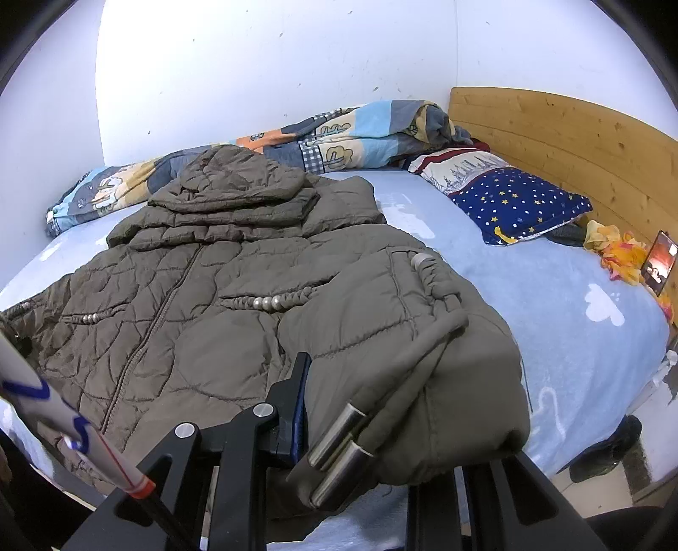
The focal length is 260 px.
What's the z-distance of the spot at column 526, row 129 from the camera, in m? 0.587 m.
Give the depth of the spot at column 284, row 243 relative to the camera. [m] 0.314 m.
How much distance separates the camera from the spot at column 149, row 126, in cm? 88.2 cm.
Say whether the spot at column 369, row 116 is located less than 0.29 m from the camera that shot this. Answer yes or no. No.
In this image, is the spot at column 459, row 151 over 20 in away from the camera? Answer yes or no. Yes.
